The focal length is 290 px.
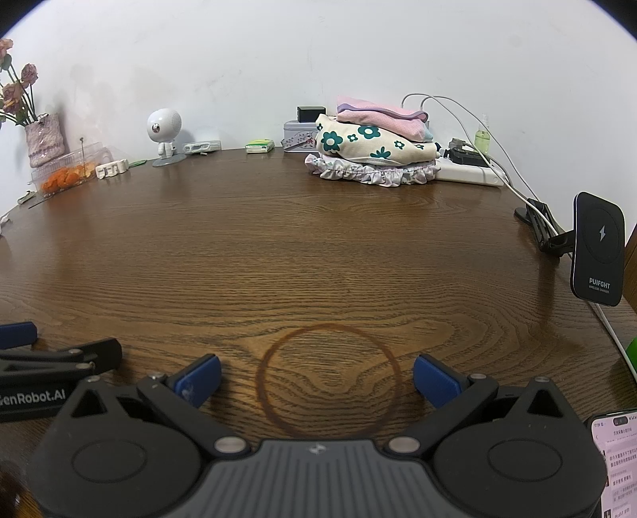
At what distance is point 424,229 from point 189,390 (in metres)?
0.238

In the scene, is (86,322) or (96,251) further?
(96,251)

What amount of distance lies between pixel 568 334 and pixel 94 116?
3.211 ft

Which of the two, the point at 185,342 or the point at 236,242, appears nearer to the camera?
the point at 185,342

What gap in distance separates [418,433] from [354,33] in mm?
678

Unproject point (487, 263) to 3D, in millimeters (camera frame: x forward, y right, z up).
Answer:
(217, 144, 19)

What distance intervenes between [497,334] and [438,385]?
9.2 cm

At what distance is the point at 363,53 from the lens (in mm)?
467

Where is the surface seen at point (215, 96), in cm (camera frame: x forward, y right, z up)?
(53.9, -22.3, 42.6)

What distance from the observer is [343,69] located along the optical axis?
0.496 meters

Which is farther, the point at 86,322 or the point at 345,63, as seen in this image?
the point at 345,63

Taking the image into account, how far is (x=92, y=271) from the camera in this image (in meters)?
0.209

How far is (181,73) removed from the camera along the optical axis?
0.490 meters

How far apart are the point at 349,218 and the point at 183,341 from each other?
0.602ft

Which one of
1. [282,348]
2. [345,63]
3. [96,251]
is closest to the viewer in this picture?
[282,348]

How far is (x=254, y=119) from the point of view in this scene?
0.571 metres

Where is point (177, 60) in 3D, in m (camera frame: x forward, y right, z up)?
(0.467, -0.309, 0.507)

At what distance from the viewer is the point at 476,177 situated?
0.392 metres

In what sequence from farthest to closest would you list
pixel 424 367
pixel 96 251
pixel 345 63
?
pixel 345 63 > pixel 96 251 > pixel 424 367

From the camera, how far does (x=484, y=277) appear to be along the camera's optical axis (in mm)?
202

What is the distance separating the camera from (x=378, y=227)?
260 millimetres

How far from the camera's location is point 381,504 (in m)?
0.040

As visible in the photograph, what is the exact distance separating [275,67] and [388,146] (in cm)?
37.4
